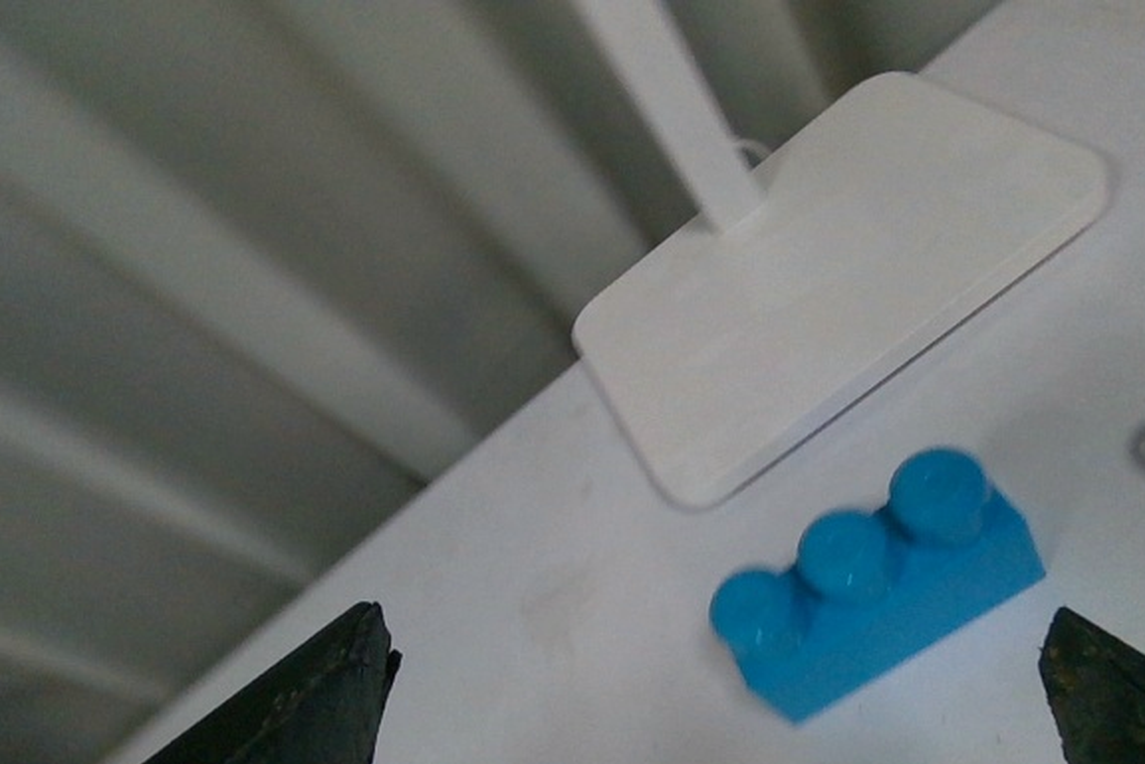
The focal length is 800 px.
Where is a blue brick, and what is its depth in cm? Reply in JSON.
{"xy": [880, 584], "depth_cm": 23.4}
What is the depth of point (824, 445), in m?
0.33
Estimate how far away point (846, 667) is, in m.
0.25
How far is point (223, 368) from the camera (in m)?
0.46
